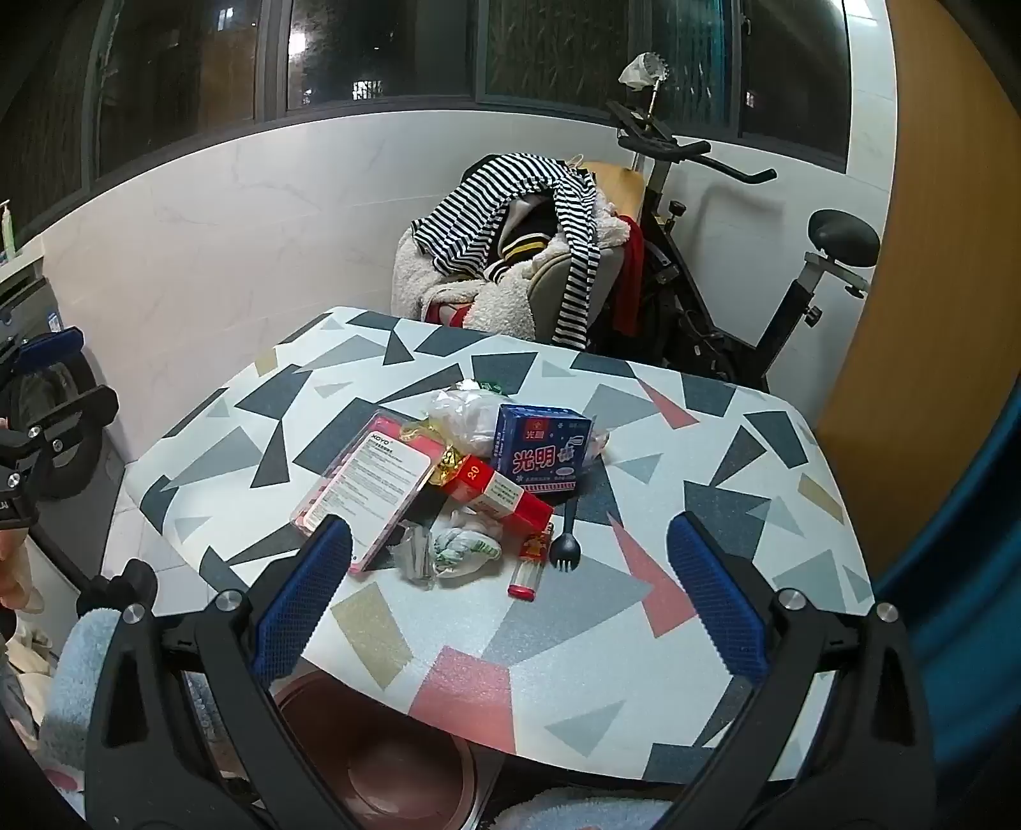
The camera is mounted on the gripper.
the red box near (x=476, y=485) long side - 8.7 centimeters
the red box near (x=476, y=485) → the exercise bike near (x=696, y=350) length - 76.8 centimeters
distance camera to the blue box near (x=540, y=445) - 35.9 centimeters
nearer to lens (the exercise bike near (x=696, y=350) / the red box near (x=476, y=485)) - the red box
